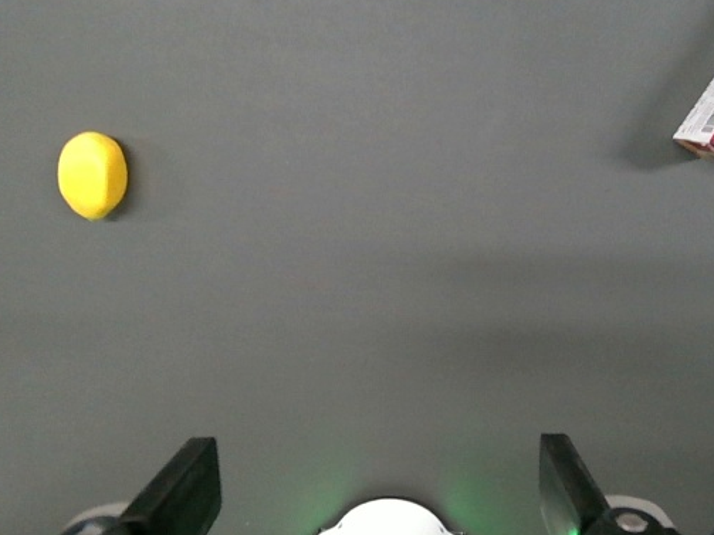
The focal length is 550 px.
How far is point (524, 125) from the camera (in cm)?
52.5
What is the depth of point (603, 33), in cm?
50.2
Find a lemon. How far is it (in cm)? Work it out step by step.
Location: (92, 176)
Endpoints: (92, 131), (92, 220)
Apparent size = 220 - 131 = 89 px
Actual size ≈ 8.5 cm
Distance = focal length · actual size / apparent size = 550 · 8.5 / 89 = 52.5 cm
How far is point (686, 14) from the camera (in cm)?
49.4
